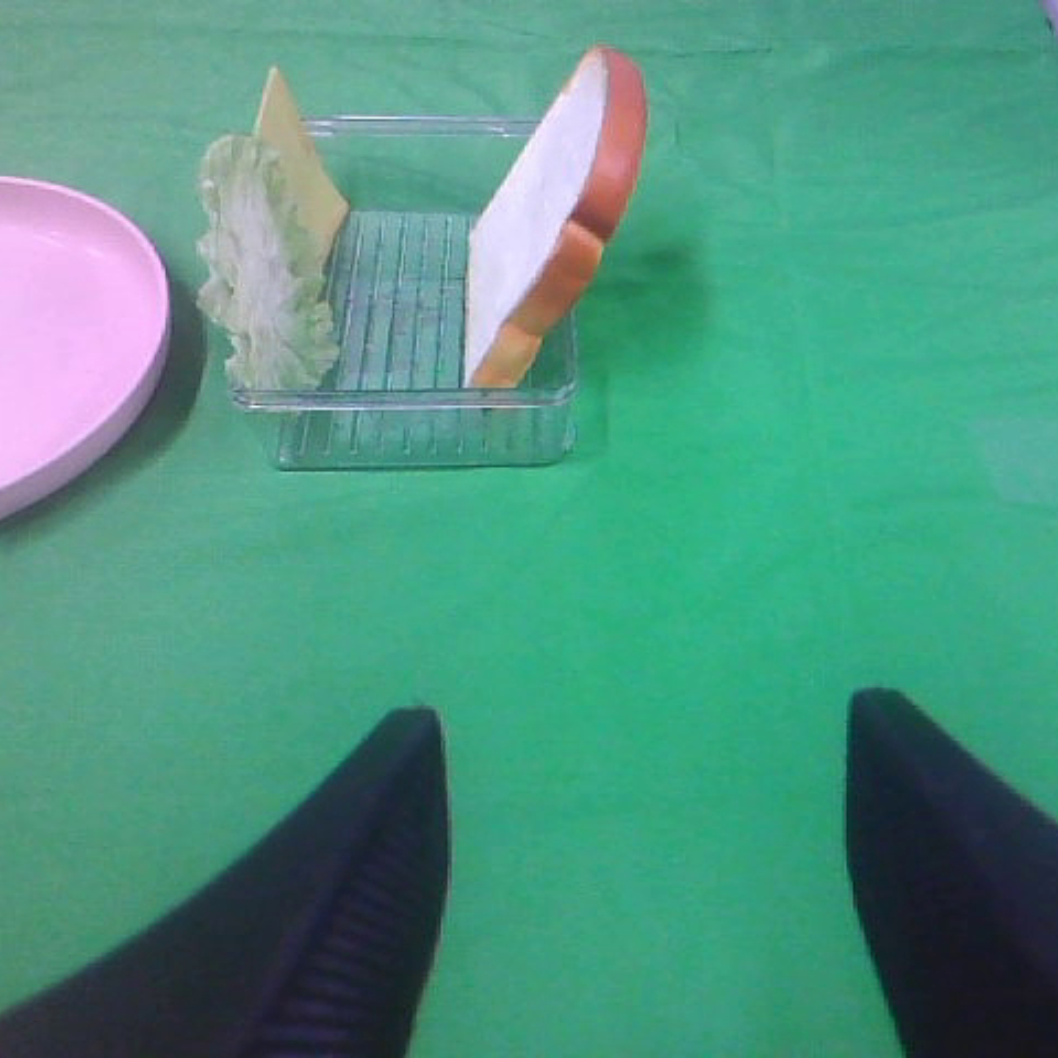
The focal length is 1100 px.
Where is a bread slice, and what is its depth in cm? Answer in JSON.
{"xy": [547, 225], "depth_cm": 43.3}
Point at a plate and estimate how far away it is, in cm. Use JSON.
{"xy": [47, 285], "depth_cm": 50.2}
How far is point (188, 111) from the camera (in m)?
0.62
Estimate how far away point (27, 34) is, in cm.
65.7
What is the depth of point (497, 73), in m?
0.66
